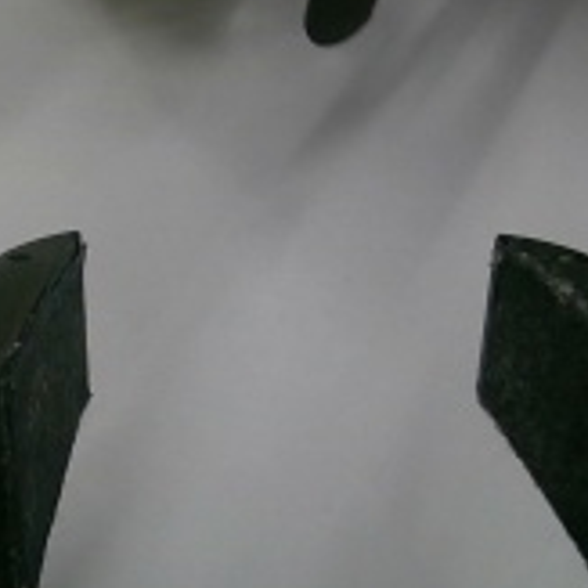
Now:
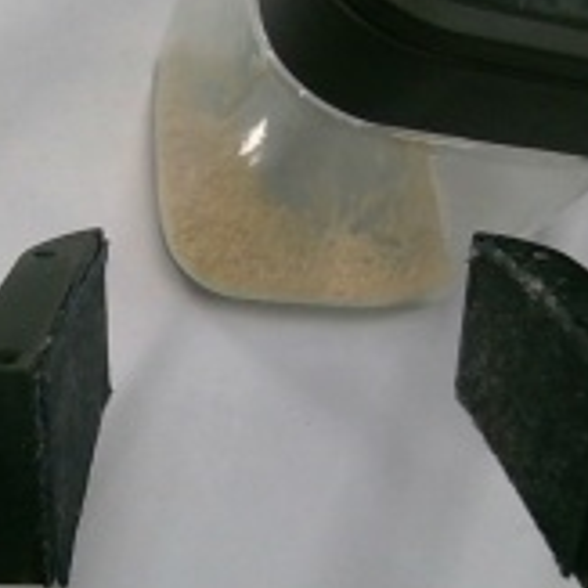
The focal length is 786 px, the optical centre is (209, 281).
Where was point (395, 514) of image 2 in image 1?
[420, 361]
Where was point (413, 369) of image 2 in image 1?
[444, 249]
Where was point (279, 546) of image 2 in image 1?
[318, 372]
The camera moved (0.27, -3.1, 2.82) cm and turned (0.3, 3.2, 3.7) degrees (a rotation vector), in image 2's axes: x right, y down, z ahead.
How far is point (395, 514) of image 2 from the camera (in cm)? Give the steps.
Same point in image 1: (420, 361)
Lens distortion: small
Without the rotation = (420, 361) rotated by (-0.3, -3.2, -3.7) degrees = (378, 352)
Disparity in y = 352 - 514 = -162 px
Pixels from centre = 352 - 281 = 71 px
Depth = (focal length * move down - pixels from centre * move ahead) / disparity = (786 * (-3.1) - 71 * 2.82) / (-162) = (-2436.6 - 200.22) / (-162) = -2636.82 / (-162) = 16.3 cm
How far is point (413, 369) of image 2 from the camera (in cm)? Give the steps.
Same point in image 1: (444, 249)
Lens distortion: small
Without the rotation = (444, 249) rotated by (-0.3, -3.2, -3.7) degrees = (395, 240)
Disparity in y = 240 - 369 = -129 px
Pixels from centre = 240 - 281 = -41 px
Depth = (focal length * move down - pixels from centre * move ahead) / disparity = (786 * (-3.1) - (-41) * 2.82) / (-129) = (-2436.6 - (-115.62)) / (-129) = -2320.98 / (-129) = 18.0 cm
